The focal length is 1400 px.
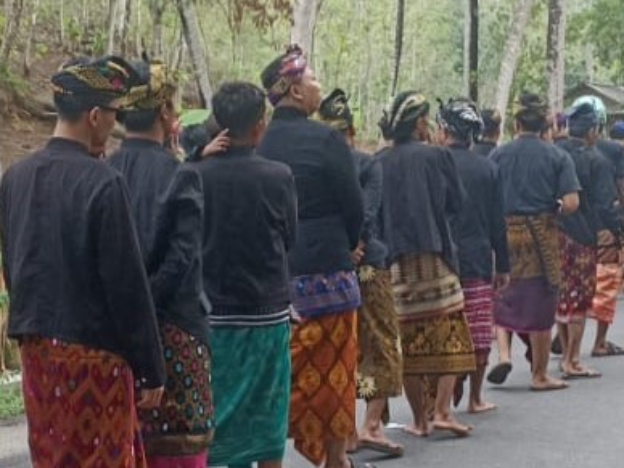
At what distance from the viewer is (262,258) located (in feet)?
20.2

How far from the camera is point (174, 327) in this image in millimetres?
5539

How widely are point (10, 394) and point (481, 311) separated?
3490 mm

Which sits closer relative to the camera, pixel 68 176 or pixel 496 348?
pixel 68 176

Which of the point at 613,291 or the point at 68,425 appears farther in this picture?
the point at 613,291

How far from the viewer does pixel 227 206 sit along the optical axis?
613 centimetres

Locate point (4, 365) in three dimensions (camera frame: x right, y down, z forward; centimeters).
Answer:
(-257, 110, 1148)

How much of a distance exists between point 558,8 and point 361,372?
50.3ft

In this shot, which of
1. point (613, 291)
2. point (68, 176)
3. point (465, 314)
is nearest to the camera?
point (68, 176)

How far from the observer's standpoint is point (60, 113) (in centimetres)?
499

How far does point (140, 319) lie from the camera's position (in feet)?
15.8

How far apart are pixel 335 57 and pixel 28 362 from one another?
3744cm

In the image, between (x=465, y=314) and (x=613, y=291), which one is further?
(x=613, y=291)

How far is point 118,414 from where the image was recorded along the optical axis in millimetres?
4922

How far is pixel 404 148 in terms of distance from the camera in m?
8.17

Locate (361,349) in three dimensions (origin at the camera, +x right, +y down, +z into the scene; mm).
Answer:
(273, 662, 8001)

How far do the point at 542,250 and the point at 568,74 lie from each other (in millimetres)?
40173

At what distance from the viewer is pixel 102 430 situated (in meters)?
4.89

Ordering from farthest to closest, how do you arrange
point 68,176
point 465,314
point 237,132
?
1. point 465,314
2. point 237,132
3. point 68,176

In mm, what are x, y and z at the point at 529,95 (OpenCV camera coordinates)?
(1567, -995, 10436)

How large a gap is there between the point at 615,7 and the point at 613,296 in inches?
846

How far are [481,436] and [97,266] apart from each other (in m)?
4.14

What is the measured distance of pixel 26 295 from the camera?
485 cm
